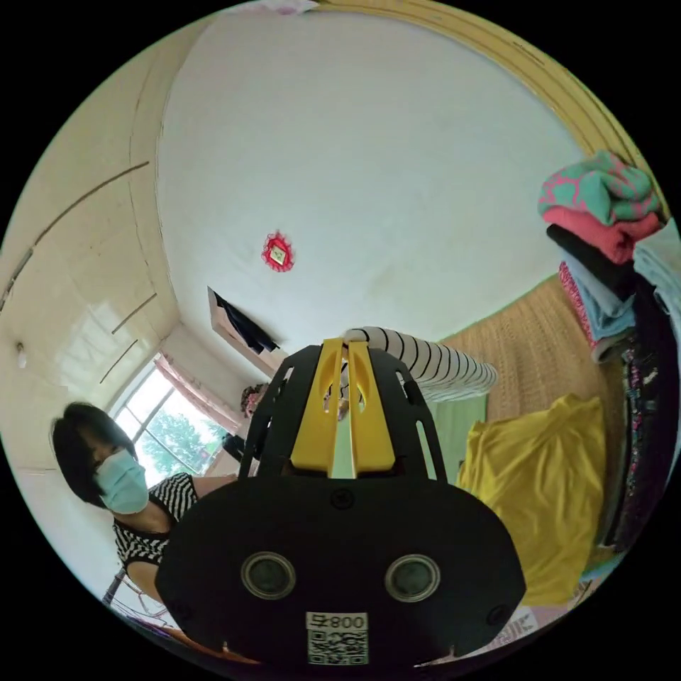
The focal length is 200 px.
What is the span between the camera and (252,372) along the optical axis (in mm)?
2767

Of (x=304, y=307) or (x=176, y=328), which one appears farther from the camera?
(x=176, y=328)

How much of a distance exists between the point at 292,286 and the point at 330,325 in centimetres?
35.4

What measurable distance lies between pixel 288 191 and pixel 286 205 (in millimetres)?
73

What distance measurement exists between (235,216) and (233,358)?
2308 millimetres

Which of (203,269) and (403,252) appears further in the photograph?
(203,269)

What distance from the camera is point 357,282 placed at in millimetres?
1032

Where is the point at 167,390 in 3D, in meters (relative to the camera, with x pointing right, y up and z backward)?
(-3.108, -0.751, -2.650)

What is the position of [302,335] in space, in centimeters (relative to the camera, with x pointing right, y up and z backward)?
(-32.7, 9.6, -152.2)

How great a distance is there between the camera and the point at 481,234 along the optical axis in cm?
62.5

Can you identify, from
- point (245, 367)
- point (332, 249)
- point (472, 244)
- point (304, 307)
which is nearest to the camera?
point (472, 244)

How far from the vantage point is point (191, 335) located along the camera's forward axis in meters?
2.91

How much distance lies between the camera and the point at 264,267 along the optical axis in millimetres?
1167

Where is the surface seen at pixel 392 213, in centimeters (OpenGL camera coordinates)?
(20.0, 56.2, -71.4)

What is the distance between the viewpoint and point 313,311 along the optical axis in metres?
1.30

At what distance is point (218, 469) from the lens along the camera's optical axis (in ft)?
8.42

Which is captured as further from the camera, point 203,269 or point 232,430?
point 232,430

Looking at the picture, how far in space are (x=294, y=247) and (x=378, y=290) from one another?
0.51 metres

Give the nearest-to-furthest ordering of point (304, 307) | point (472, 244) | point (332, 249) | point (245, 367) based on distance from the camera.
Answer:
point (472, 244), point (332, 249), point (304, 307), point (245, 367)

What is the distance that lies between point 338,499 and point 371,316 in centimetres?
115.7

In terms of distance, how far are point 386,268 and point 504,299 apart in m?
0.61

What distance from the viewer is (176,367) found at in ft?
8.72

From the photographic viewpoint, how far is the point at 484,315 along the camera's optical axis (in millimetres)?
883
